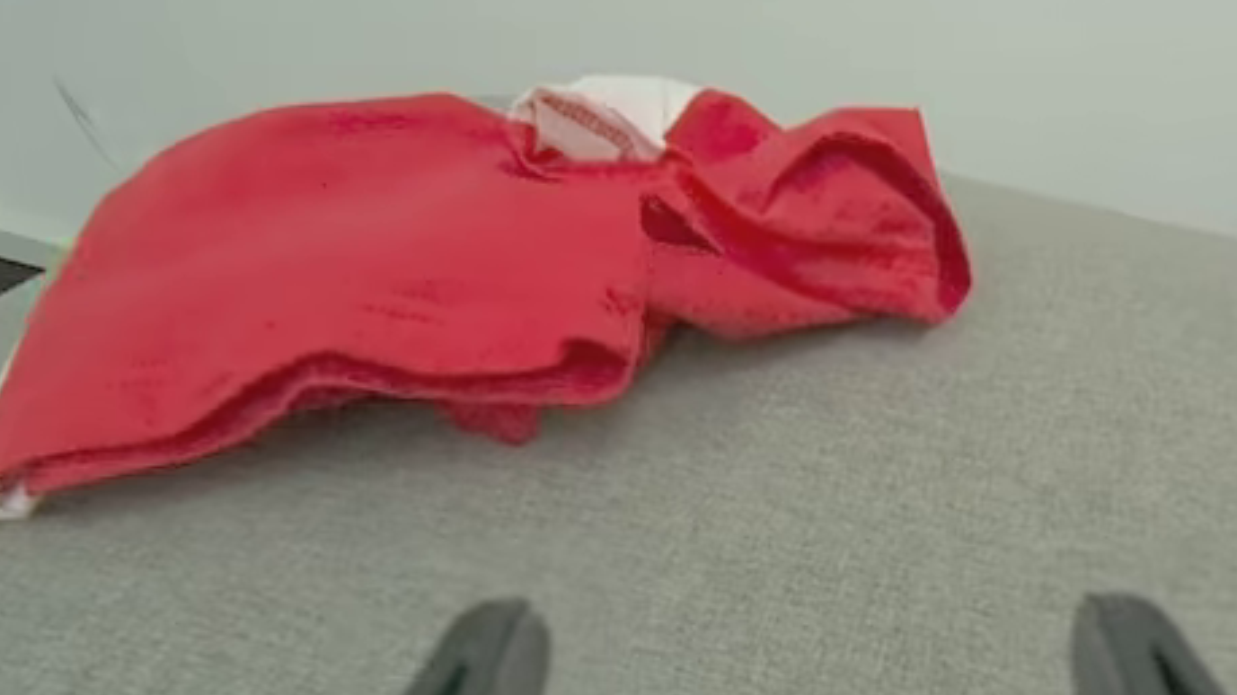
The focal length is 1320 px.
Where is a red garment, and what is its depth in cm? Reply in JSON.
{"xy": [354, 249], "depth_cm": 27.4}
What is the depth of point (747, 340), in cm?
34.6
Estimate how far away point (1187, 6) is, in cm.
69.2
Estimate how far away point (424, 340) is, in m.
0.261
